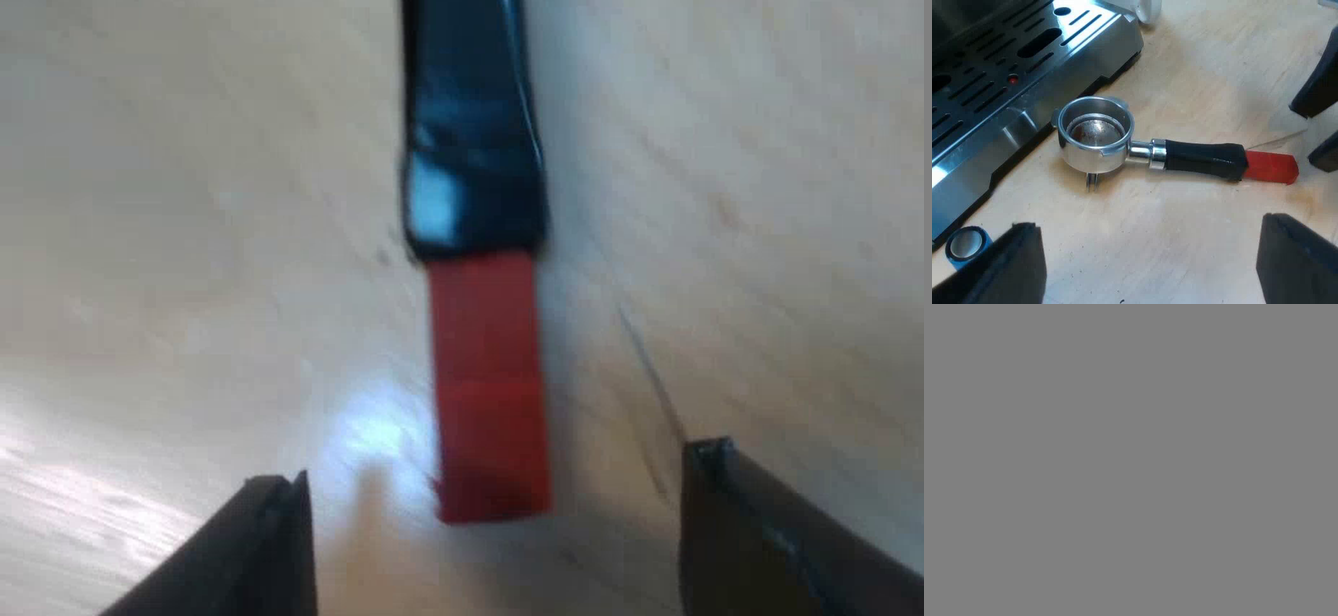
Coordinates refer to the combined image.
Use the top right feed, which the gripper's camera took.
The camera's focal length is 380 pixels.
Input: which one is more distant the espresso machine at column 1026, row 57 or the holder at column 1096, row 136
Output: My answer is the espresso machine.
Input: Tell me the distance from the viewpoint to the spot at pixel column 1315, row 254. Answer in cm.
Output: It's 8.8 cm away.
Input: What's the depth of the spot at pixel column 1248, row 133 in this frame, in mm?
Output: Roughly 380 mm.
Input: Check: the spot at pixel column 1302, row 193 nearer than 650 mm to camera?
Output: Yes.
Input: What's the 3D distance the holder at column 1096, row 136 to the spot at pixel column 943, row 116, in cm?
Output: About 12.4 cm apart.
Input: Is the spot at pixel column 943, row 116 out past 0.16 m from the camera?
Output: Yes.
